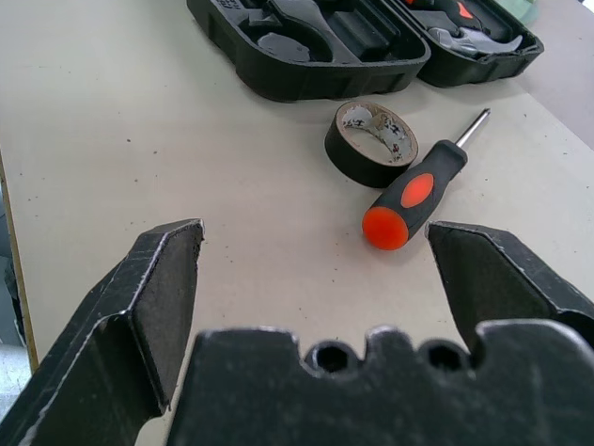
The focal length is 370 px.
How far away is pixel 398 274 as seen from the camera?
0.170 metres

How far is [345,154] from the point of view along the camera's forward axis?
193 mm

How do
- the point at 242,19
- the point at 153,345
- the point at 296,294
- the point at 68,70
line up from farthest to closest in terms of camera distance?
the point at 242,19
the point at 68,70
the point at 296,294
the point at 153,345

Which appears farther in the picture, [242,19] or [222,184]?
[242,19]

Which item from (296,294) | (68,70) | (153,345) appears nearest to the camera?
(153,345)

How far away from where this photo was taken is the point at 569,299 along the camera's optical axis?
6.1cm

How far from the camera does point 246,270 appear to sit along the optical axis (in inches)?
5.78

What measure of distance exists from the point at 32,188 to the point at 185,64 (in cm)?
11.1

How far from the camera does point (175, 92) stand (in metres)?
0.196

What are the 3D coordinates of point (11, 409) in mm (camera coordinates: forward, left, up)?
(48, 37, -25)

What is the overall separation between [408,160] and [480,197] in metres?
0.056

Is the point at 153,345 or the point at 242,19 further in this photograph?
the point at 242,19

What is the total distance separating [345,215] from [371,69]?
92 mm

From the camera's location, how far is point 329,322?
0.473ft

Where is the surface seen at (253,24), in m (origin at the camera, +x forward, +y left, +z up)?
(0.226, 0.027, 0.121)

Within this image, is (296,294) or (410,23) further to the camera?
(410,23)

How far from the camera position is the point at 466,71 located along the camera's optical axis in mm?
276

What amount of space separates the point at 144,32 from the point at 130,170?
10.9cm

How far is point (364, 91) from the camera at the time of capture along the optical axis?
23.5cm

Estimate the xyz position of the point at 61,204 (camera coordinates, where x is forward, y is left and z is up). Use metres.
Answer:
(0.141, 0.090, 0.007)

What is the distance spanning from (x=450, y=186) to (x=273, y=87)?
0.115 meters

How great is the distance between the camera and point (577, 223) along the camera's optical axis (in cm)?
23.3

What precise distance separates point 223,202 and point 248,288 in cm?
4.2
